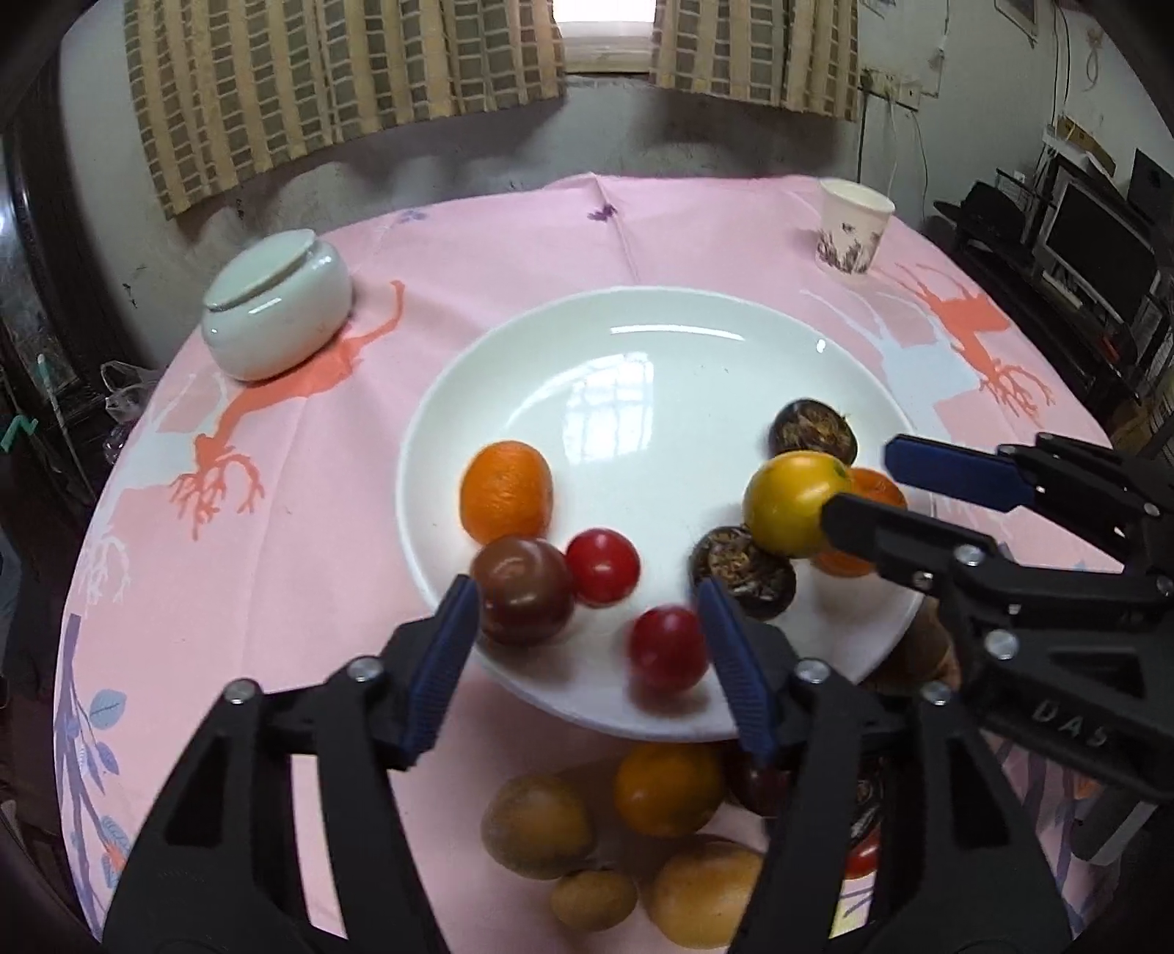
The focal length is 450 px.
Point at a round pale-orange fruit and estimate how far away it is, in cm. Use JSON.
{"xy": [507, 488], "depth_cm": 16.7}
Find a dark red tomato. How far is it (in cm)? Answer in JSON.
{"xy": [601, 558], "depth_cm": 16.3}
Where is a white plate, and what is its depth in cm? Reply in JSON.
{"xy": [650, 395], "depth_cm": 24.9}
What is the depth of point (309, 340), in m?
0.286
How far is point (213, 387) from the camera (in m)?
0.289
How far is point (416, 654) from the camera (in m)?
0.081
